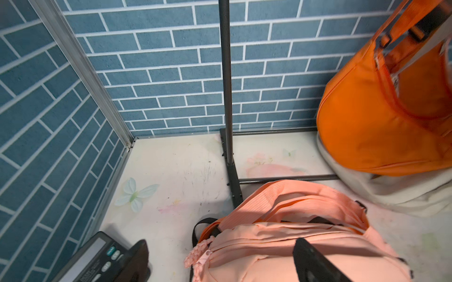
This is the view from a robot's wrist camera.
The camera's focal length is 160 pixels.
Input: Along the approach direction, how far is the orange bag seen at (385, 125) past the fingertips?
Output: 267 mm.
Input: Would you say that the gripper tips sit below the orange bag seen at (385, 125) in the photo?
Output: Yes.
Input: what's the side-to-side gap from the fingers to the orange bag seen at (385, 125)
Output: Right: 357 mm.
